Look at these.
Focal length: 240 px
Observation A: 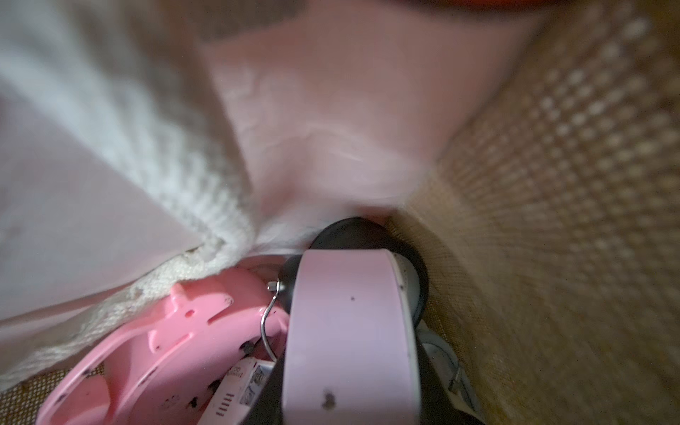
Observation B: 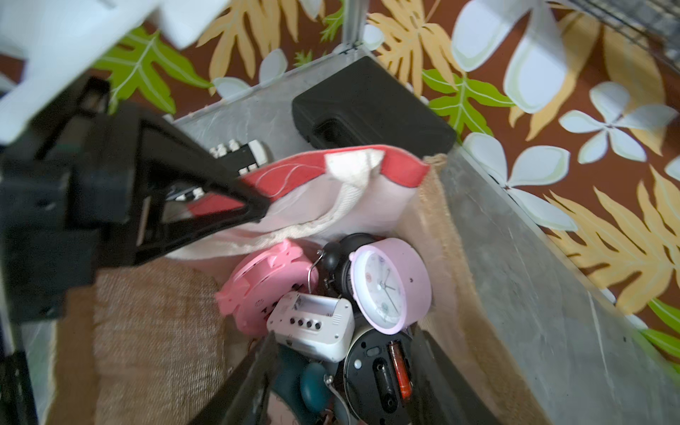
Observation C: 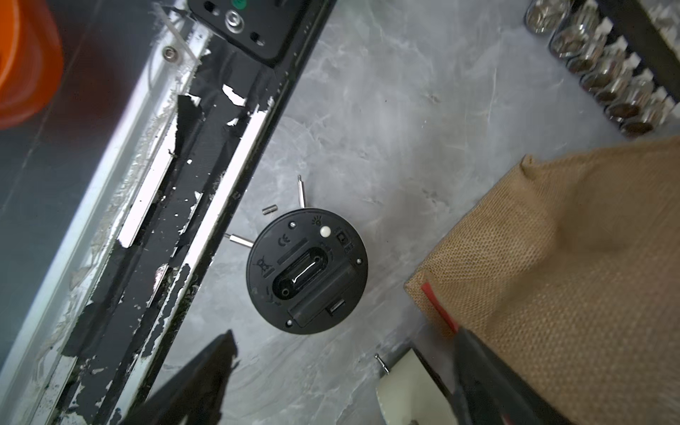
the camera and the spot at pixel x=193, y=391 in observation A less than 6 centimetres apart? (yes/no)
no
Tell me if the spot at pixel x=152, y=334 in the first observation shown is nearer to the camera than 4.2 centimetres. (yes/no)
no
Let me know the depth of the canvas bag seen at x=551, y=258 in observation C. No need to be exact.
17 centimetres
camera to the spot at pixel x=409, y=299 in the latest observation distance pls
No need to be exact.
24 centimetres
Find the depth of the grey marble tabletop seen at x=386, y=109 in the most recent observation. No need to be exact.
22 centimetres
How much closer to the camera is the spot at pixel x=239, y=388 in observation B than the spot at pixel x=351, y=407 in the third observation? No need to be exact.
17 centimetres
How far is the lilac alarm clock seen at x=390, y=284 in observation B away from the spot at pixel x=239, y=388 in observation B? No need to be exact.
19 centimetres
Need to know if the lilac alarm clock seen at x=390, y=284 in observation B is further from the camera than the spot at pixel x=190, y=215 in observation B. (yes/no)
yes
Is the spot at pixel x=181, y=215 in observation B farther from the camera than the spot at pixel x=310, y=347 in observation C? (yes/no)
no
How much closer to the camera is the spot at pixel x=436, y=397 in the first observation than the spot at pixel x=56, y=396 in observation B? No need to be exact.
4 centimetres
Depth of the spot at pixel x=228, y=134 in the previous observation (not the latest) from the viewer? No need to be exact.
44 centimetres
